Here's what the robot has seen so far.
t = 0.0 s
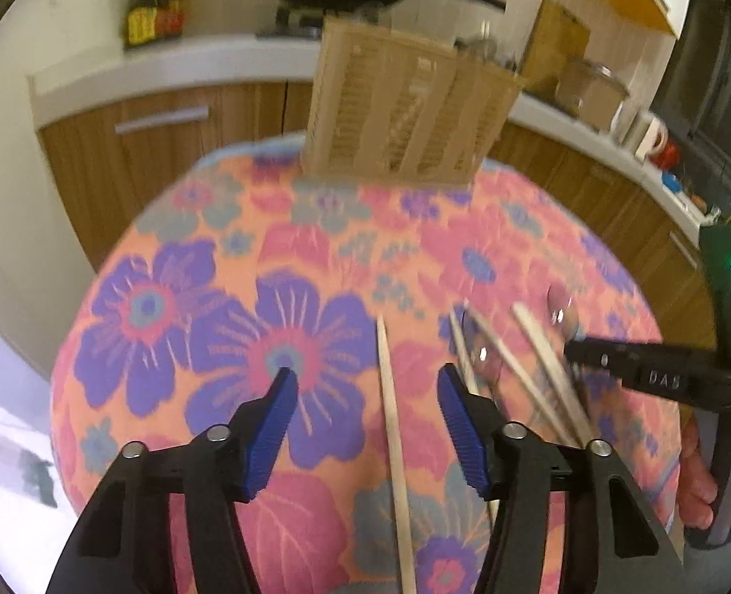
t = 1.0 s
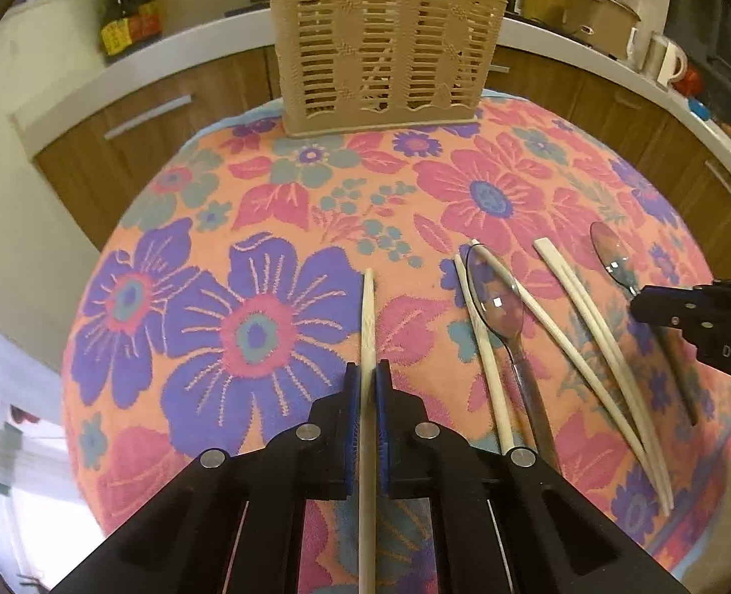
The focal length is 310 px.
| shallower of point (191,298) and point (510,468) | Point (510,468) |
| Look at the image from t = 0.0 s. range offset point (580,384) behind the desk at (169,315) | 0.035 m |
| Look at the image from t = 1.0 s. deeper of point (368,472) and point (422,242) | Point (422,242) |
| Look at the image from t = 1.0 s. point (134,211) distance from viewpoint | 0.186 m |
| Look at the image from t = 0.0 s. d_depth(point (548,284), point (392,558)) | 0.149 m |
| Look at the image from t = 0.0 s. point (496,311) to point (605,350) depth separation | 0.053 m |
